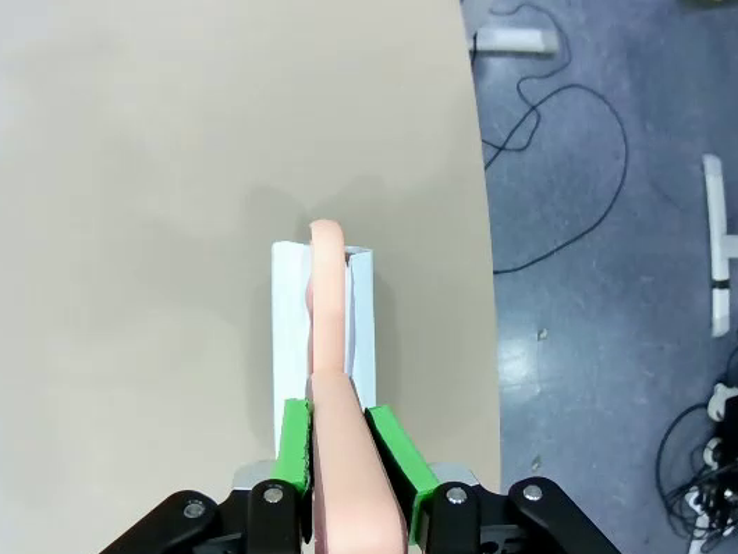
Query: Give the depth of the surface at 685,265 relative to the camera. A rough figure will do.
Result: 106 cm
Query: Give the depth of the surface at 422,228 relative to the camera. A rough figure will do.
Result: 26 cm
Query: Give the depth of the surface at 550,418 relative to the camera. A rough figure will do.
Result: 106 cm
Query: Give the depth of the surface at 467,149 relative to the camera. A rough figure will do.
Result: 26 cm
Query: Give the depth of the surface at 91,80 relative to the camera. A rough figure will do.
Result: 25 cm
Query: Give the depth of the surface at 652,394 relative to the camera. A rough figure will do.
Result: 107 cm
